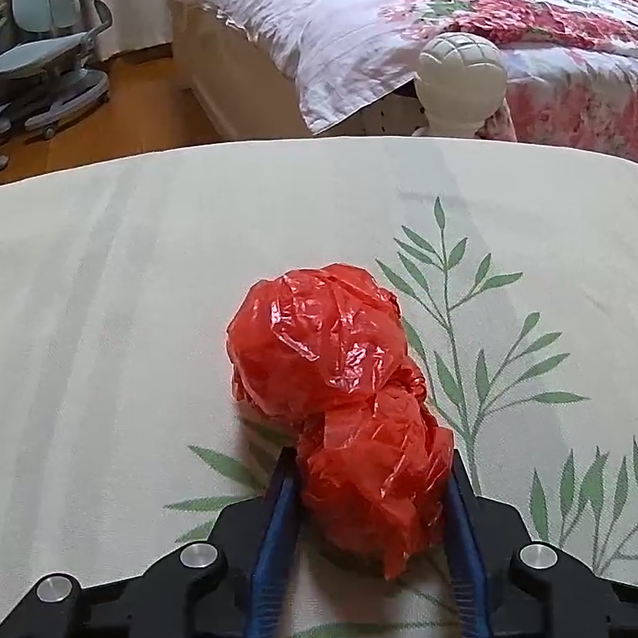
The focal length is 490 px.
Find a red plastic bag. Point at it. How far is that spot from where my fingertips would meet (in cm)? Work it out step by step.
Where the fingertips would meet: at (371, 472), depth ~ 13.1 cm
Red plastic bag: at (315, 338), depth ~ 10.1 cm
Ahead = object depth - fingertip depth = 10.1 - 13.1 = -3.0 cm
Right of the fingertips ~ -1.2 cm
Down from the fingertips ~ -3.6 cm
Straight-line distance = sqrt(ahead**2 + right**2 + down**2) = sqrt((-3.0)**2 + (-1.2)**2 + (-3.6)**2) = 4.8 cm
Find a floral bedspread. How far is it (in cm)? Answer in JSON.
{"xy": [637, 72], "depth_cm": 58.1}
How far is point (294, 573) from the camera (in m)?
0.112
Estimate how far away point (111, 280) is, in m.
0.175
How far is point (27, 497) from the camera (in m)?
0.115
